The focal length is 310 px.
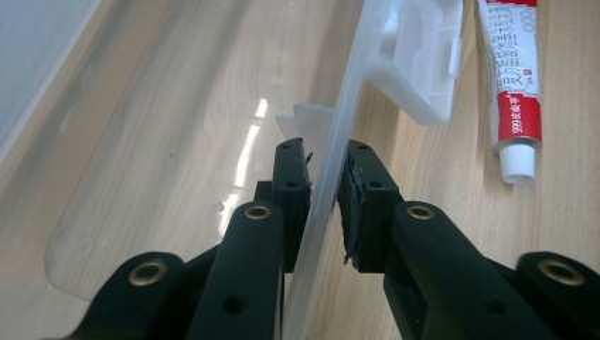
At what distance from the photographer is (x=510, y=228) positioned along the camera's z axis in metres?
0.156

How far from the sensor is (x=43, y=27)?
9.88 inches

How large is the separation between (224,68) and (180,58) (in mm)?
38

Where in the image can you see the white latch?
(416, 57)

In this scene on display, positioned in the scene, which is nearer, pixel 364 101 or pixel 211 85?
pixel 364 101

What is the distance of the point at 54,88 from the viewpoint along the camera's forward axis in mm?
236

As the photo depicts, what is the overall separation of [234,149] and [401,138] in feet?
0.339

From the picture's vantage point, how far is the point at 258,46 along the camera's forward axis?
22.3cm

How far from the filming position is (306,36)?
0.219 m

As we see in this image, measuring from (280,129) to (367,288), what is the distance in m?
0.105

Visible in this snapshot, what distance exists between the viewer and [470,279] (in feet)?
0.183

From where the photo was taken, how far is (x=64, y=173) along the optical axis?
0.689 feet

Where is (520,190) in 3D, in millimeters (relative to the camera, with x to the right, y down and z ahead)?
(117, 11, 162)

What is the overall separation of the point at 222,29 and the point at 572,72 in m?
0.231

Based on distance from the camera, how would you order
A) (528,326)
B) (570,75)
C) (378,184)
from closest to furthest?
1. (528,326)
2. (378,184)
3. (570,75)

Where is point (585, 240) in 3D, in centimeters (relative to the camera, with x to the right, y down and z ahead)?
(14.0, 3.4, 14.9)

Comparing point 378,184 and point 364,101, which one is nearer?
point 378,184

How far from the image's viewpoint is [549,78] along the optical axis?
180mm
